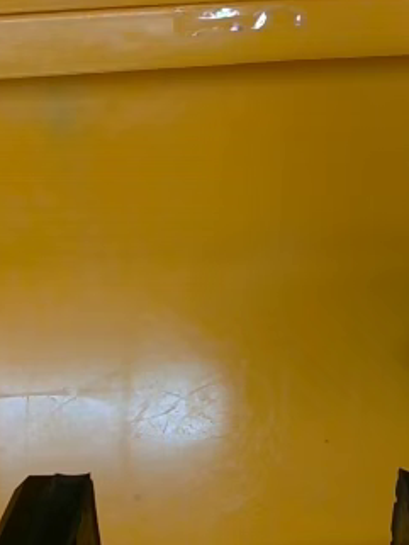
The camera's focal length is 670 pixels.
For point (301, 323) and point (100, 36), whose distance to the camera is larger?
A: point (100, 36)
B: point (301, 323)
B
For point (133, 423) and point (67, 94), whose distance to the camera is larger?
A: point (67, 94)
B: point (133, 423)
B
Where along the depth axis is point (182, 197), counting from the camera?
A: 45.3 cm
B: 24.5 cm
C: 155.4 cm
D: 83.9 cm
B
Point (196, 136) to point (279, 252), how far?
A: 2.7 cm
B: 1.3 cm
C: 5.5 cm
C
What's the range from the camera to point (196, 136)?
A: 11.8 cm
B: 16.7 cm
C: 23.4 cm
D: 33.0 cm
C
